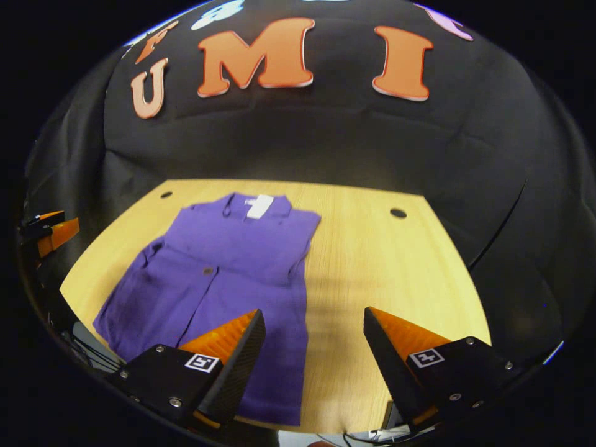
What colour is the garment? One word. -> Purple
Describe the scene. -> A garment lies spread out on a light wooden table, with two gripper fingers reaching in from the bottom of the view. Behind the table is a dark backdrop decorated with large colourful letters.
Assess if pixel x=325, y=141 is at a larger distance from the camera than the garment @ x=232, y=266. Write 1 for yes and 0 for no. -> 1
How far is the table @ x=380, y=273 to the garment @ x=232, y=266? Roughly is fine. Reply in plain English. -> 0.28 meters
